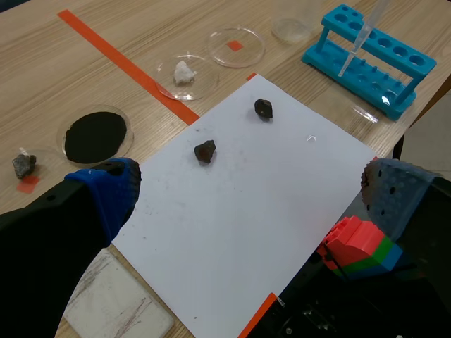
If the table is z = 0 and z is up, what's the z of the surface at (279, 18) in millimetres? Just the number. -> 24
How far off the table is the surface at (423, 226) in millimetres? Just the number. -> 217
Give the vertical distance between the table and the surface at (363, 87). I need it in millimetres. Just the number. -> 16
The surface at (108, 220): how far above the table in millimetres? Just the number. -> 201
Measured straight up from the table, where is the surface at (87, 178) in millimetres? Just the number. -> 215
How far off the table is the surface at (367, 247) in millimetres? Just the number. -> 26
